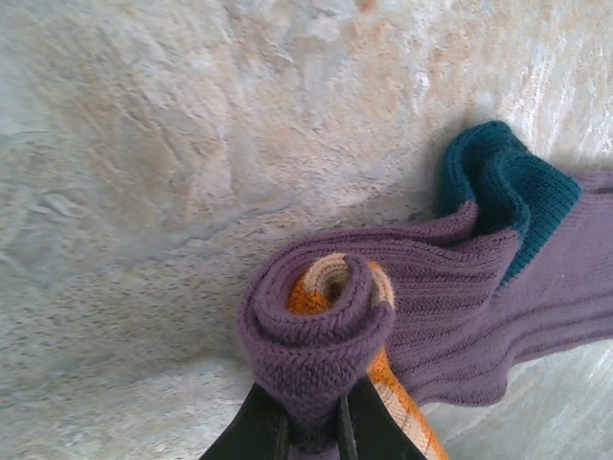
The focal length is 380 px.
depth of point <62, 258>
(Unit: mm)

75 mm.

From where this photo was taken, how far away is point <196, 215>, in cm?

8.5 cm.

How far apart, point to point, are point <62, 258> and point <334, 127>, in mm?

67 mm.

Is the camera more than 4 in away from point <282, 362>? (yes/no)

No.

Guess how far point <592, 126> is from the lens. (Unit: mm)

145 mm.

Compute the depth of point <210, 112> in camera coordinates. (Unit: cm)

7.9 cm.

